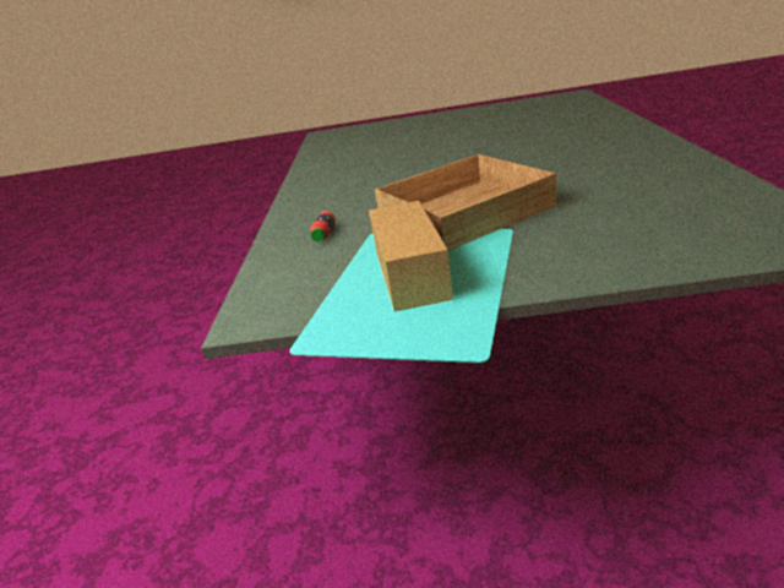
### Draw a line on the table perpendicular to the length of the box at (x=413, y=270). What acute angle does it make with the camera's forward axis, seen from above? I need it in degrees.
82 degrees

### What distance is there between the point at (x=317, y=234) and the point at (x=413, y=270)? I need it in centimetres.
41.0 cm

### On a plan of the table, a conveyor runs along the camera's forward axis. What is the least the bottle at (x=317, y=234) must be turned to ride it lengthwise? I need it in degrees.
13 degrees

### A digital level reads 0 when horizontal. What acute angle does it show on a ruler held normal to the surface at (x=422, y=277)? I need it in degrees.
0 degrees

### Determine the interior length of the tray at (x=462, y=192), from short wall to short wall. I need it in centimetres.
30.8 cm

